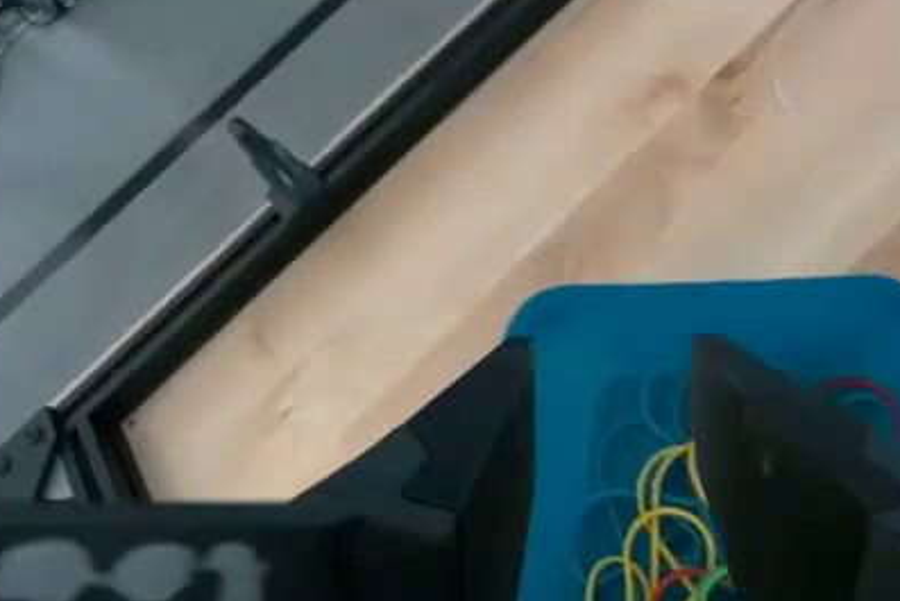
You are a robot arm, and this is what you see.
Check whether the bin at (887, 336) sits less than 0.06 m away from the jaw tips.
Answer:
No.
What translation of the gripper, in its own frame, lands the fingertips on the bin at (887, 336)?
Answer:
0.093 m to the right, 0.049 m down and 0.105 m forward.
